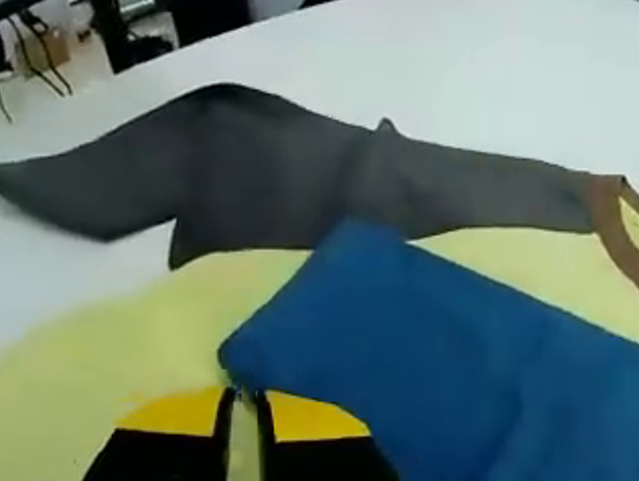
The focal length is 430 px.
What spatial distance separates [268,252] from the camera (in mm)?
176

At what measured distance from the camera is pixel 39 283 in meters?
0.17

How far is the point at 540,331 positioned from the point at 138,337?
0.487ft

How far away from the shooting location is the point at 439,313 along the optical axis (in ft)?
0.49

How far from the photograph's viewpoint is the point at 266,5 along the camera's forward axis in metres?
1.88

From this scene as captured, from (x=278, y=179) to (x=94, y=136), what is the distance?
0.17m

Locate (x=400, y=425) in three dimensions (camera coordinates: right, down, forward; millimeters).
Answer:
(26, 56, 120)

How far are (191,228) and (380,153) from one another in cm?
10.3

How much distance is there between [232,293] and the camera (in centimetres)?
16.3

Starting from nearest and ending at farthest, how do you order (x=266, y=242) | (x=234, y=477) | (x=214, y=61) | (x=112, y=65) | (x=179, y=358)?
1. (x=234, y=477)
2. (x=179, y=358)
3. (x=266, y=242)
4. (x=214, y=61)
5. (x=112, y=65)

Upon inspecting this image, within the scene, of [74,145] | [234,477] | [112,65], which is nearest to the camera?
[234,477]

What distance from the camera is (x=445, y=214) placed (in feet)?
0.62

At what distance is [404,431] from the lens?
0.12 metres

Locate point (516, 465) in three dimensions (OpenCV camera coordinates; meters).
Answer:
(0.061, 0.067, 0.105)

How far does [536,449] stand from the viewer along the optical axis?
10.7 centimetres

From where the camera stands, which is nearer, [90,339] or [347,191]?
[90,339]

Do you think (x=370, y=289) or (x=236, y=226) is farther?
(x=236, y=226)

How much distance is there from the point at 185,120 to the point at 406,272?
177 millimetres

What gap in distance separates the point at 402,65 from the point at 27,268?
11.96 inches

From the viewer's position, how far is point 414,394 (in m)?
0.13

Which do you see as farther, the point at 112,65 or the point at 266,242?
the point at 112,65

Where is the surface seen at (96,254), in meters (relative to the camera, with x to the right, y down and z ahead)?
(-0.106, 0.009, 0.186)

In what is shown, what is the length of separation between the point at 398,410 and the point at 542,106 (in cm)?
24.2
